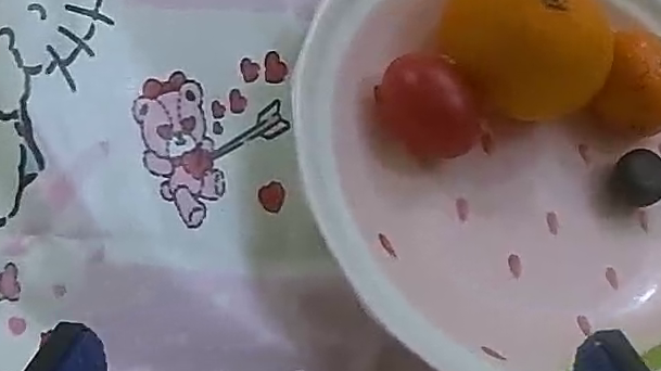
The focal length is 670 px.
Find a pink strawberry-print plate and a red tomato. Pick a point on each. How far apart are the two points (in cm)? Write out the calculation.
Pink strawberry-print plate: at (551, 264), depth ≈ 22.8 cm
Red tomato: at (427, 106), depth ≈ 21.9 cm
Difference in the image plane ≈ 7.2 cm
Depth difference = 22.8 − 21.9 = 0.9 cm
Straight-line distance = √(difference in the image plane² + depth difference²) = √(7.2² + 0.9²) = 7.3 cm
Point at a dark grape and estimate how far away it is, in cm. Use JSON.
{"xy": [640, 177], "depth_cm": 23.5}
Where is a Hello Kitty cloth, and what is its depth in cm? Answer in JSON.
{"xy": [9, 112], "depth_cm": 18.6}
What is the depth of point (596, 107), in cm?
24.8
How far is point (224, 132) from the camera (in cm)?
21.8
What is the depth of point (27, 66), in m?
0.192
